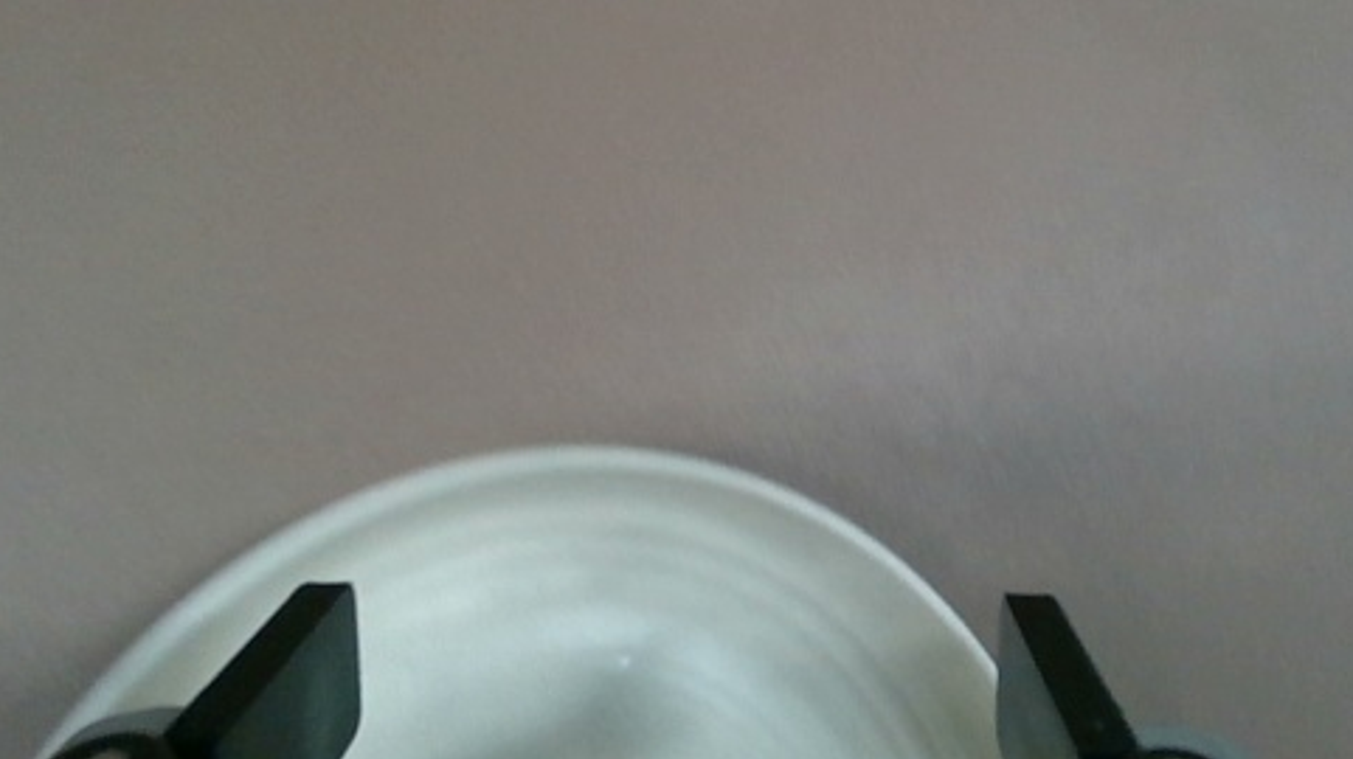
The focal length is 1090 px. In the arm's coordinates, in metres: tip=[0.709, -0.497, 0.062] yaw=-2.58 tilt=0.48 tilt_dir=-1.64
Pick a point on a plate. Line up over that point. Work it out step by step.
Plate: pixel (623, 645)
Spot straight below the gripper: (619, 628)
Error right in the image: about 0.001 m
Error up in the image: about -0.003 m
Image right, in the arm's axes = (cos(yaw), sin(yaw)) = (cos(-2.58), sin(-2.58)) = (-0.846, -0.533)
Image up, in the arm's axes = (-sin(yaw), cos(yaw)) = (0.533, -0.846)
Move = error right * image right + error up * image up = 0.001 * (-0.846, -0.533) + (-0.003) * (0.533, -0.846) = (-0.002, 0.002) m
New position = tip + move = (0.709, -0.497) + (-0.002, 0.002) = (0.707, -0.495) m
Distance to move = sqrt((-0.002)^2 + 0.002^2) = 0.003 m
Lined up before the move (within 0.02 m)? 0.003 < 0.02, so yes
